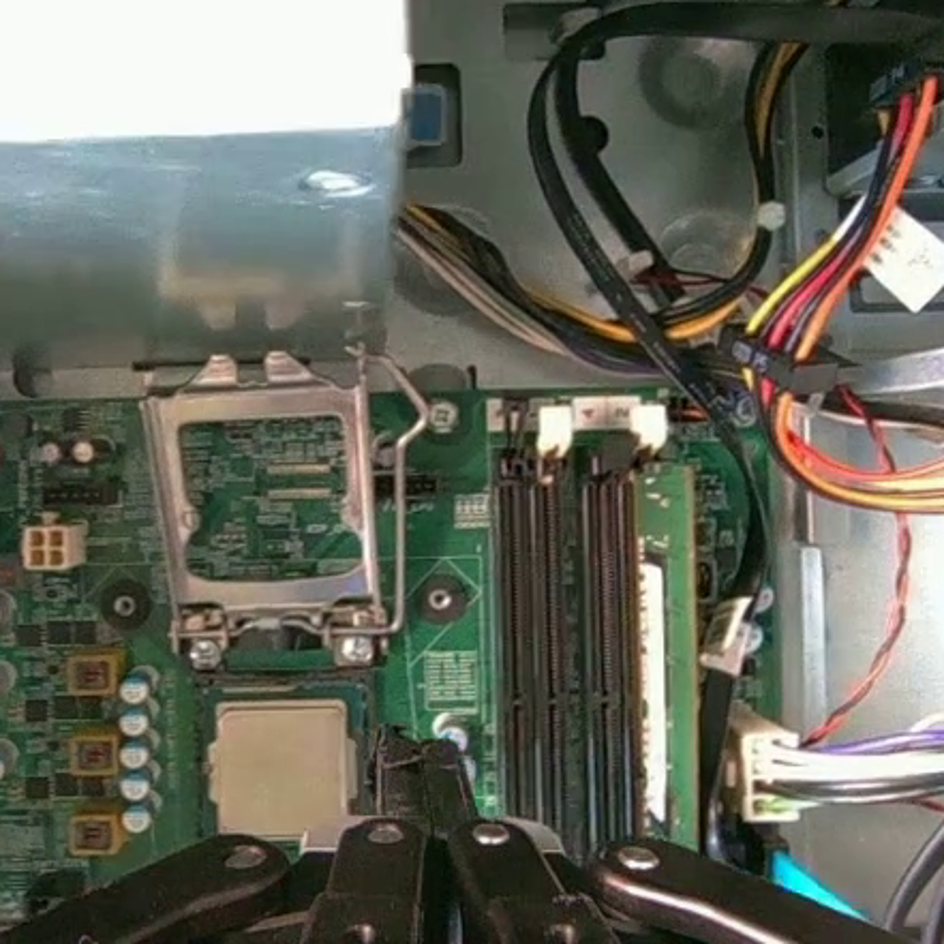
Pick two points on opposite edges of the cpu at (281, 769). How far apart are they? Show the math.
True size ≈ 3.4 cm
Endpoints: (210, 769), (354, 769)
Apparent size = 354 − 210 = 144 px
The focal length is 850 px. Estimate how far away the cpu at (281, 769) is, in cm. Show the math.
Depth = focal length × true size / apparent size = 850 × 3.4 / 144 = 20.1 cm
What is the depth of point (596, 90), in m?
0.218
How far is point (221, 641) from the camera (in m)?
0.201
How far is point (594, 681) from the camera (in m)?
0.199
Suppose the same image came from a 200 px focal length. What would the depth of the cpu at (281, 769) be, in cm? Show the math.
Depth = focal length × true size / apparent size = 200 × 3.4 / 144 = 4.7 cm
